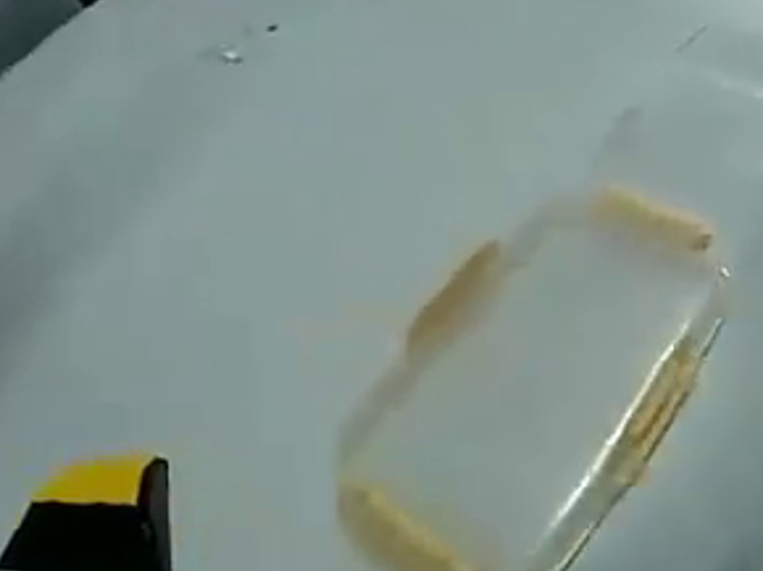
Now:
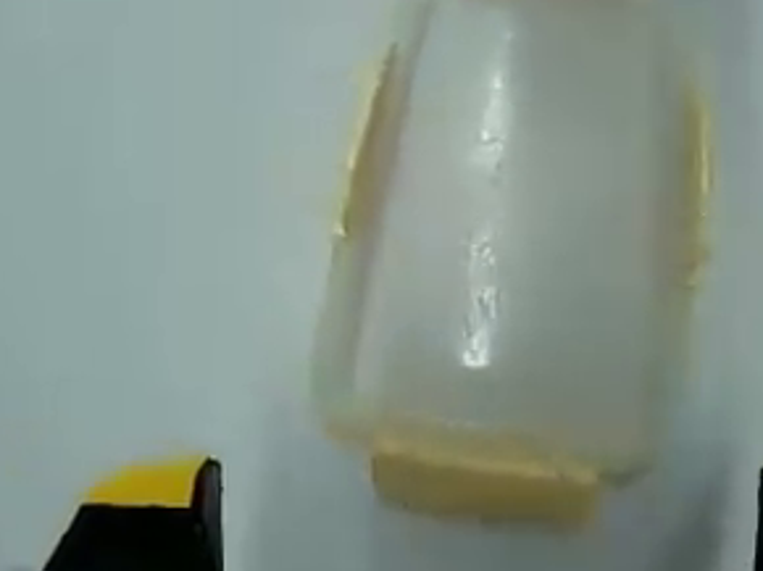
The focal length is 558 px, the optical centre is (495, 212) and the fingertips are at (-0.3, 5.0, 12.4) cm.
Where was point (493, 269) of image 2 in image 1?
[478, 421]
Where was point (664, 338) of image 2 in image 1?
[574, 518]
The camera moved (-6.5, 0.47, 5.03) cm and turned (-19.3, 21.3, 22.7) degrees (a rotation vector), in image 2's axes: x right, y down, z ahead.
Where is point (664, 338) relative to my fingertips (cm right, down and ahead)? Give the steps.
In image 1: (574, 518)
Lens distortion: too large to triangulate
Estimated depth ≈ 16.2 cm
Right of the camera ≈ 5.1 cm
Down from the camera ≈ 3.8 cm
Offset = (right, down, depth) - fingertips = (5.1, 3.8, 16.2) - (-0.3, 5.0, 12.4) = (5.4, -1.2, 3.8) cm
Would the fingertips close on that exact spot? no
